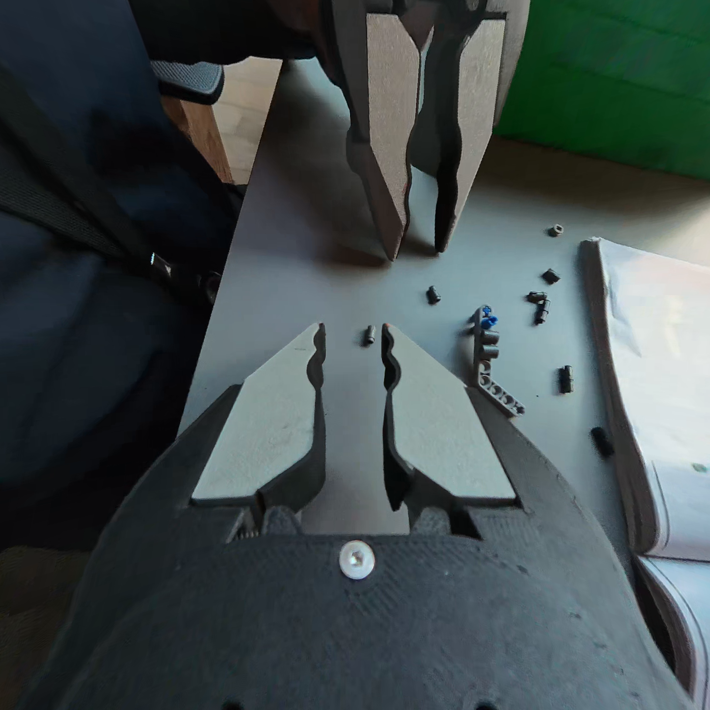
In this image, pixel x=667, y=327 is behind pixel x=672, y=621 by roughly 6.3 cm.
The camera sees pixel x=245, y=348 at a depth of 15.8 cm.
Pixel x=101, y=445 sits 15.3 cm from the camera.
